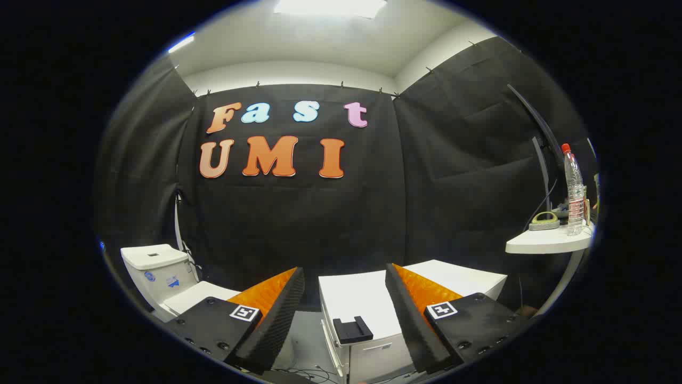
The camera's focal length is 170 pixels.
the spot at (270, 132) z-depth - 114.1 cm
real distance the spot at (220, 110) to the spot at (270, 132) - 68.3 cm
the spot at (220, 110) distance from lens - 108.1 cm
